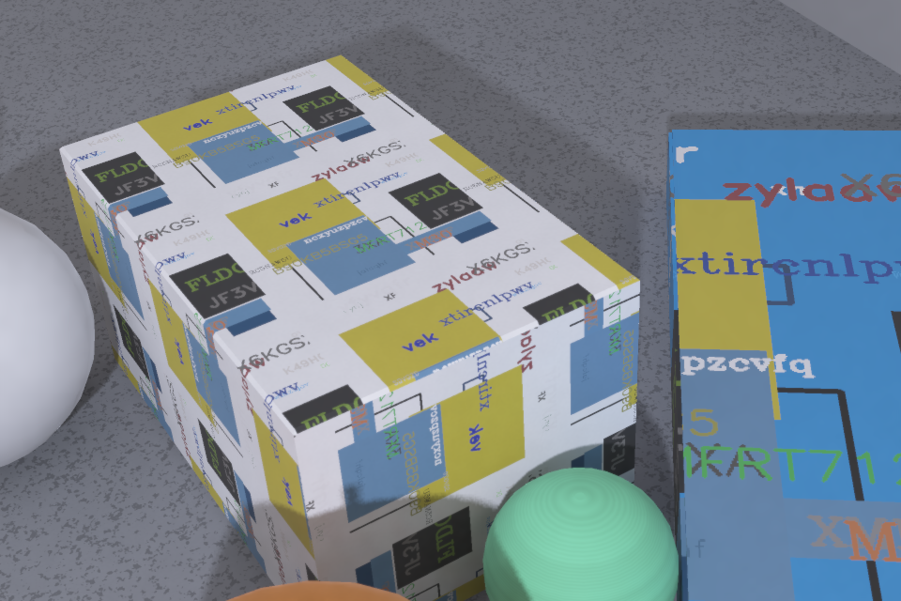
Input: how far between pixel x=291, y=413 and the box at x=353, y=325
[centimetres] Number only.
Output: 2.7
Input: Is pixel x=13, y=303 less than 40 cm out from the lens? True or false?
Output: True.
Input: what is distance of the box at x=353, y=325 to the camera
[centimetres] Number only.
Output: 27.1
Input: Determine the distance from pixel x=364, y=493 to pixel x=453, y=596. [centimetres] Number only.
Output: 4.5
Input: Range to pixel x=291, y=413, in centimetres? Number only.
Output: 25.1
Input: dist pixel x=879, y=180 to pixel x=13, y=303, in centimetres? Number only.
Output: 23.4
